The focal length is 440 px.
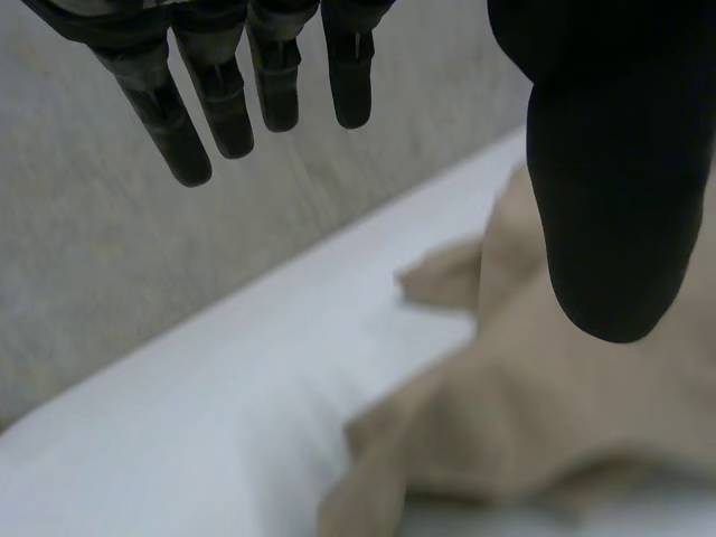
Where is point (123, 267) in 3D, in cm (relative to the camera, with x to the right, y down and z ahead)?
(-34.0, -0.6, 63.1)

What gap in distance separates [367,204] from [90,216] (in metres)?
0.422

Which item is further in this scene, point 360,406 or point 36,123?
point 36,123

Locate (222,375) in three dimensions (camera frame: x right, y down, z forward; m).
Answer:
(-0.150, 0.113, 0.479)

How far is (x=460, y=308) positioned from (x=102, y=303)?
1.683 feet

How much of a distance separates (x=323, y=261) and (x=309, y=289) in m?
0.100

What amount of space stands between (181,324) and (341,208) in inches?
12.55

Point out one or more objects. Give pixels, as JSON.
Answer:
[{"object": "tan cloth", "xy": [526, 413]}]

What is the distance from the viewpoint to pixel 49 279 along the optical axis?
0.596 meters

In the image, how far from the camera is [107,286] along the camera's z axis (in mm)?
628

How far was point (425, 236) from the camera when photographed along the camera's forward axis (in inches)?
23.94

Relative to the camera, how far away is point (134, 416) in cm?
46.9

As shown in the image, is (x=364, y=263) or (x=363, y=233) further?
(x=363, y=233)

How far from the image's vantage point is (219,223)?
673 mm

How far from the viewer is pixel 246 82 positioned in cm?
64.6

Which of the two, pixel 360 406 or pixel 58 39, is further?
pixel 58 39

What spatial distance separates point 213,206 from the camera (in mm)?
664

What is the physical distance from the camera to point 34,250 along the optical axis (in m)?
0.582
